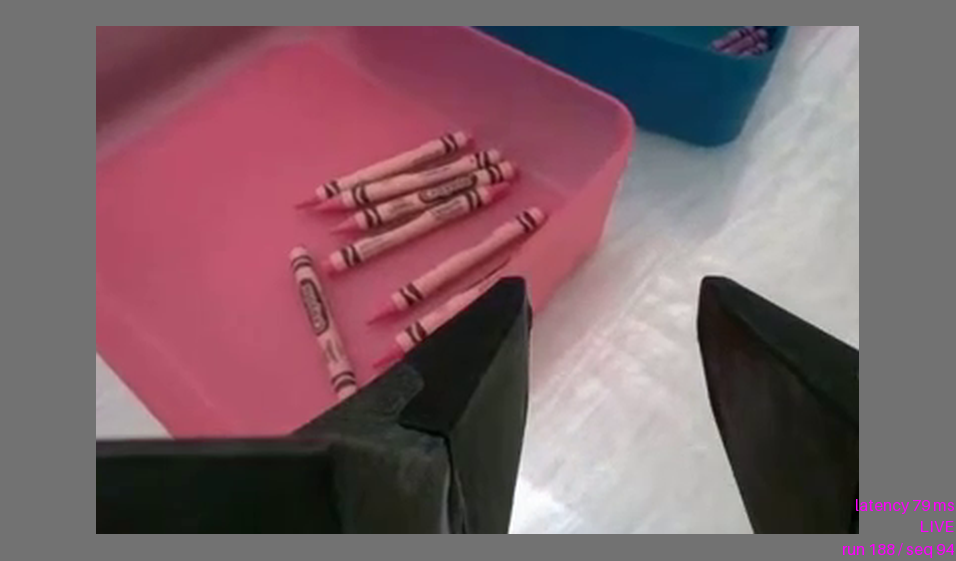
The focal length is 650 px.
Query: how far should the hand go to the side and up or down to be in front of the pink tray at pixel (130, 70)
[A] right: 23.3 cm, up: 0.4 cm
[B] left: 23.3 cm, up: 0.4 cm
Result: [B]
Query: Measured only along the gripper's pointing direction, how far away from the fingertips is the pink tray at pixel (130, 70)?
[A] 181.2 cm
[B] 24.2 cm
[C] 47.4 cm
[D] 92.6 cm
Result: [B]
